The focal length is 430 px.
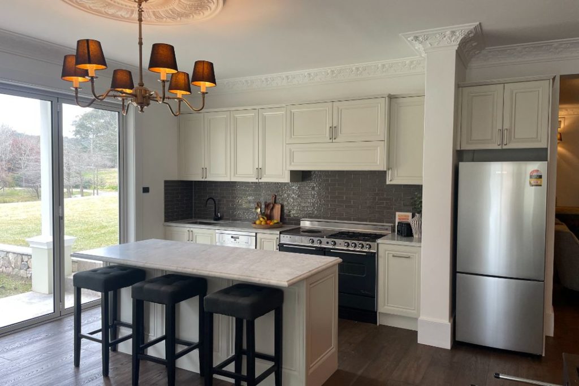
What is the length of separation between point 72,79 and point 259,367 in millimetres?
2310

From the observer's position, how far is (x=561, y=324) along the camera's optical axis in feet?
15.1

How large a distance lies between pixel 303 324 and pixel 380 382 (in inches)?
33.4

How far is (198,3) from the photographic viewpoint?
3070 mm

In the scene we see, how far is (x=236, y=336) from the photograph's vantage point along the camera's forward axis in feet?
9.39

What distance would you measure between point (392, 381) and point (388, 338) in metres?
0.89

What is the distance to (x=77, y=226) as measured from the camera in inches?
187

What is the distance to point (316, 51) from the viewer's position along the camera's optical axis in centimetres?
431

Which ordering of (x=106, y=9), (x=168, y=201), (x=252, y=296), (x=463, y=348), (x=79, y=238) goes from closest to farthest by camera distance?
1. (x=252, y=296)
2. (x=106, y=9)
3. (x=463, y=348)
4. (x=79, y=238)
5. (x=168, y=201)

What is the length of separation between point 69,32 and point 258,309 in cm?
294

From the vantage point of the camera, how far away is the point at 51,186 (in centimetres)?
445

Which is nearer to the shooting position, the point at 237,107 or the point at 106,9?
the point at 106,9

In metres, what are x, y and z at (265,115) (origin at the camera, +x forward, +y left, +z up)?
(5.21, 0.29, 0.94)

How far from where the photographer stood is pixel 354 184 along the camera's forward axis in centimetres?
508

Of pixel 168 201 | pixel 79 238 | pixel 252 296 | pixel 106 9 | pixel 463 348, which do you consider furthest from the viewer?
pixel 168 201

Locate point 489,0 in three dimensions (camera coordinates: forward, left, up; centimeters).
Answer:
(301, -139, 133)

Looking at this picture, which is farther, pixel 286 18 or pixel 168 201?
pixel 168 201

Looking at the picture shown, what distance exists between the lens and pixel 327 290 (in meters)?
3.16

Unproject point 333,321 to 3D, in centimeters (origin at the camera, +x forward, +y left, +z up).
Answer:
(329, -34, -98)

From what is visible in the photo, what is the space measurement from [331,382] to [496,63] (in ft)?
10.8

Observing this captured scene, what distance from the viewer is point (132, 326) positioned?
3.10m

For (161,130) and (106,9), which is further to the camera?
(161,130)

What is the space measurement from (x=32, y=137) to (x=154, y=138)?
147cm
